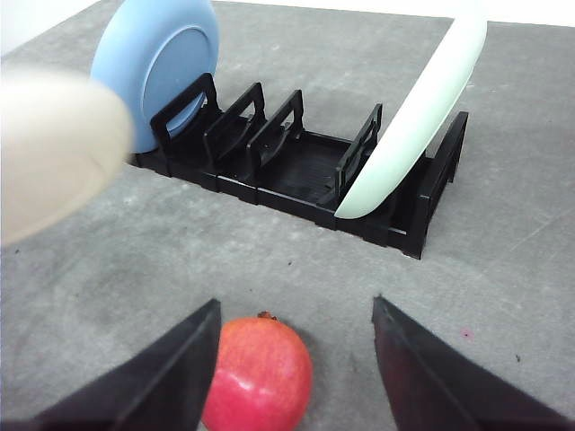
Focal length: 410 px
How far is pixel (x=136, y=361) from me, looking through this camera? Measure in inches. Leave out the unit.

3.4

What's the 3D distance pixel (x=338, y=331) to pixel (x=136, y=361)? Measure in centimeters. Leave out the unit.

25.7

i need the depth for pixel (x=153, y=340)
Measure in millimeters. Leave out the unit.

341

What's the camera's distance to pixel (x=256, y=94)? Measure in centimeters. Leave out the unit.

45.7

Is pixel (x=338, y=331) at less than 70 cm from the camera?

Yes

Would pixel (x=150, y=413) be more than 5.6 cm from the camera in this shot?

Yes

